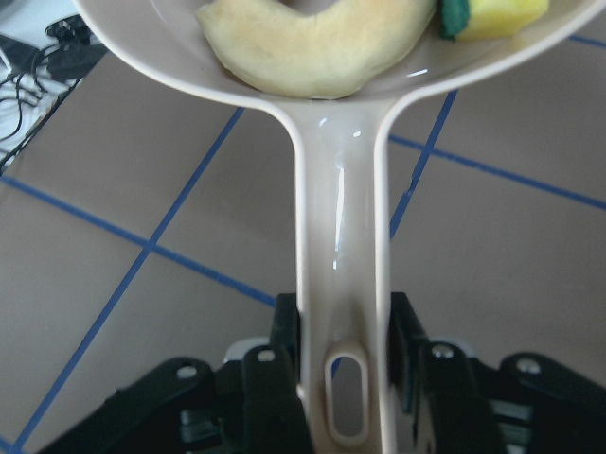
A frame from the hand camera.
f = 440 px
What's the camera's distance to the surface at x=178, y=363, in cm? Roughly is fine. The image puts the surface at x=178, y=363 at a depth of 11 centimetres.
Report the depth value at the surface at x=40, y=183. Measure in cm. Roughly is fine. The surface at x=40, y=183 appears at a camera distance of 55 centimetres.
what depth is the surface at x=127, y=162 at
Measure in cm. Roughly is fine. In camera coordinates, the surface at x=127, y=162 has a depth of 56 centimetres.
Give the 3D distance separating the surface at x=178, y=363 and the surface at x=127, y=162. Measure in cm. Roughly is fine. The surface at x=178, y=363 and the surface at x=127, y=162 sit about 50 centimetres from each other.
I want to know how far the surface at x=283, y=427 is from the camera. Measure in cm. Roughly is fine. The distance between the lens and the surface at x=283, y=427 is 8 centimetres.
How far does the camera sit from the surface at x=83, y=410, in cm? Roughly is fine. Relative to the camera, the surface at x=83, y=410 sits at a depth of 43 centimetres.
